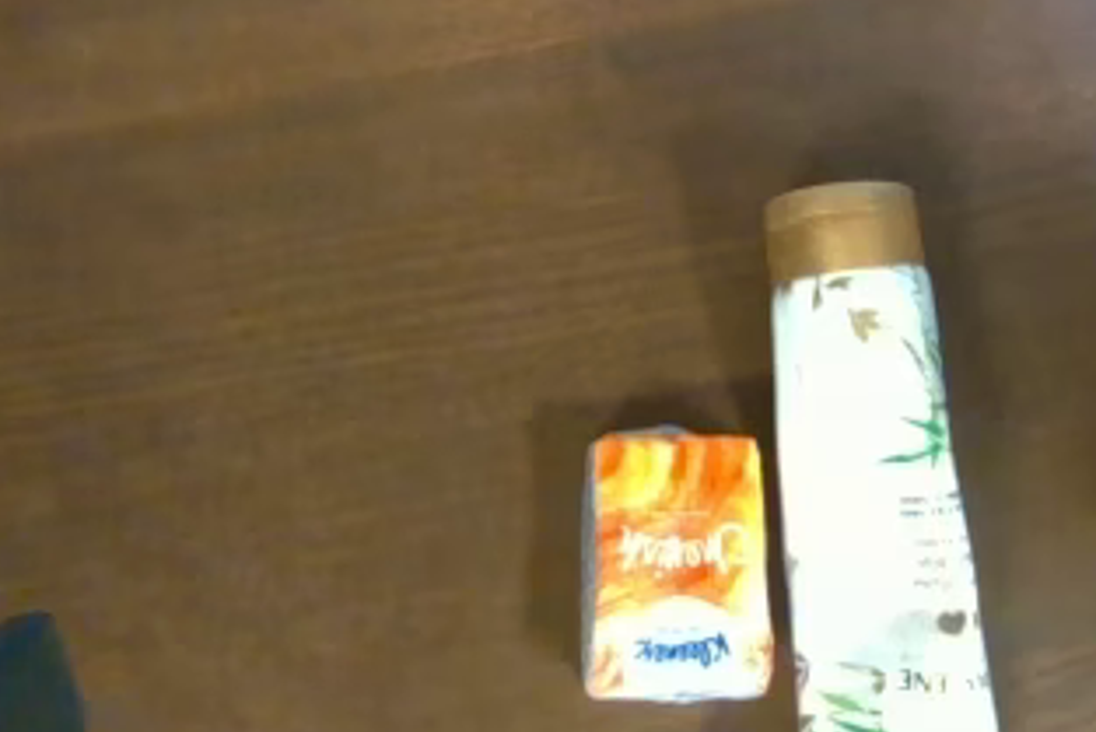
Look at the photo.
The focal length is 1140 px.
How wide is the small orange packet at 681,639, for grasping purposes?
5.3 centimeters
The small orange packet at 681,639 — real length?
7.7 centimeters
